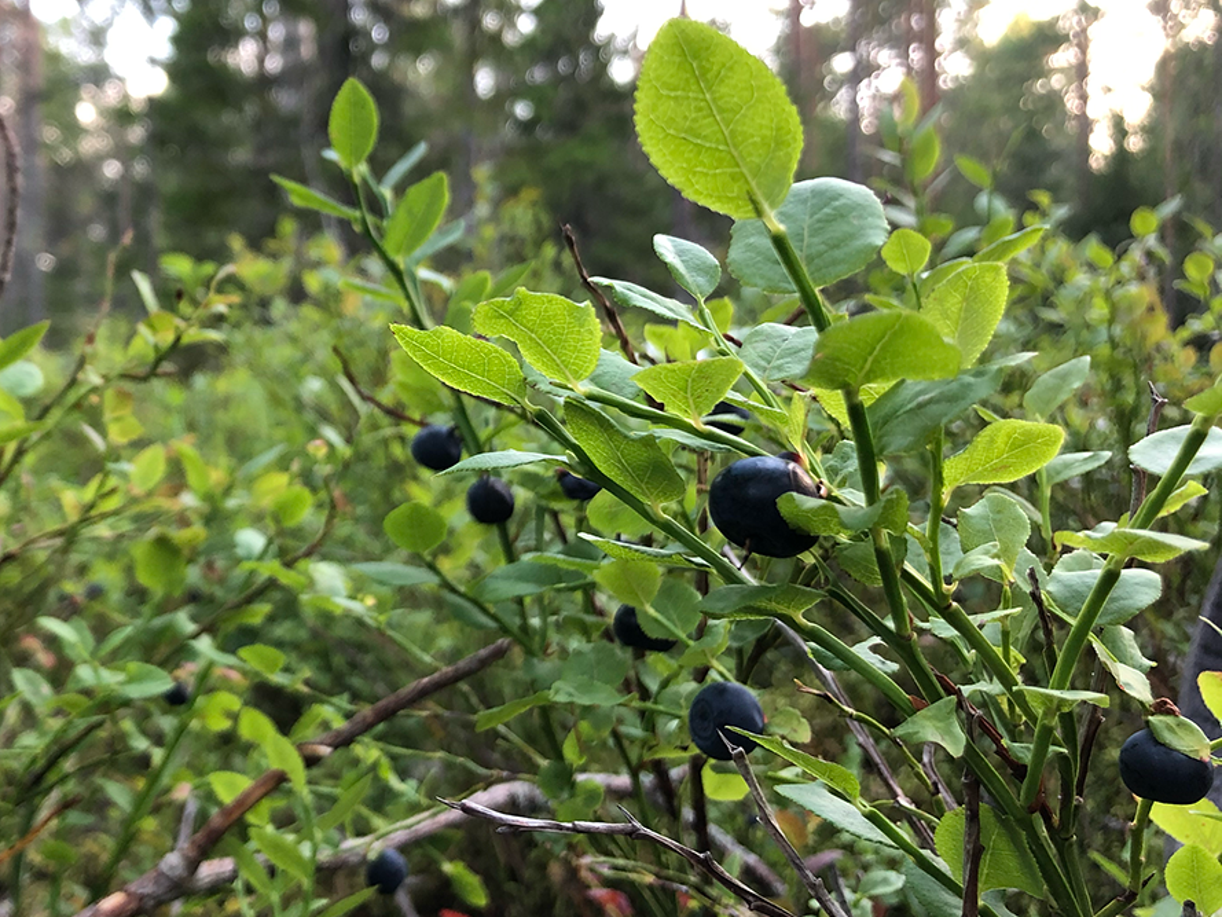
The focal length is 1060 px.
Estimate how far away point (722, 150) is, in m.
0.078
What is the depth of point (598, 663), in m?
0.134
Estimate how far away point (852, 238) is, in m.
0.085
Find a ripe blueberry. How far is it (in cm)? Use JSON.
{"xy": [760, 505], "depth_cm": 8.9}
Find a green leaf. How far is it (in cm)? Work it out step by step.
Position in the image: (715, 120)
Edge pixels: (659, 30), (771, 208)
Size in pixels = sqrt((771 - 659)^2 + (208 - 30)^2) = 210 px
Physical size ≈ 1.5 cm
Depth = focal length * physical size / size in pixels = 1060 * 1.5 / 210 = 7.6 cm
